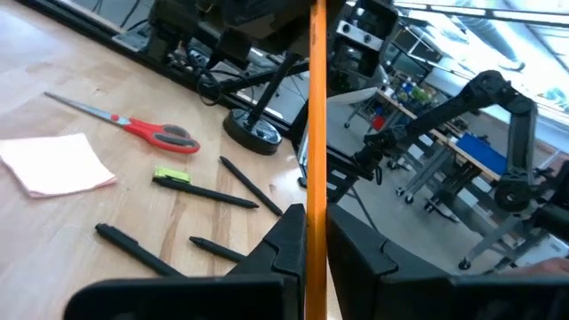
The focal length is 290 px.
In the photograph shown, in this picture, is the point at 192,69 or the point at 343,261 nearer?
the point at 343,261

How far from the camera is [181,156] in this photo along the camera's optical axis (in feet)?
1.347

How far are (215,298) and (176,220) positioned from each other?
0.977 feet

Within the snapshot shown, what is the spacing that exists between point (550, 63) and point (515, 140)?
17.029ft

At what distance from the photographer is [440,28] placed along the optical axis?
463.9cm

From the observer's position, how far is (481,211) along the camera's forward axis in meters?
3.410

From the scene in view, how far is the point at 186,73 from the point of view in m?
0.630

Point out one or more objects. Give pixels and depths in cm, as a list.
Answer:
- red-handled scissors (147, 132): 39.1 cm

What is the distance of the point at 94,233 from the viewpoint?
9.67 inches

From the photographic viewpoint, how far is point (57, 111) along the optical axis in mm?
341

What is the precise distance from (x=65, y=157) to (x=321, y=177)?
0.300 meters

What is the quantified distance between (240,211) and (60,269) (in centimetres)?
20.5

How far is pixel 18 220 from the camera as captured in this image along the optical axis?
0.220 meters

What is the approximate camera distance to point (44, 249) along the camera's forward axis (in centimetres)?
21.4

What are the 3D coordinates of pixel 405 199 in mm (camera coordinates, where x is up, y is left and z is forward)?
(-497, -1623, 3914)

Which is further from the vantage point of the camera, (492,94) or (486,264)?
(486,264)

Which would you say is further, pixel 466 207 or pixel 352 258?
pixel 466 207

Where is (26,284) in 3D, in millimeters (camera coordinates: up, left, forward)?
(-81, 174, 191)
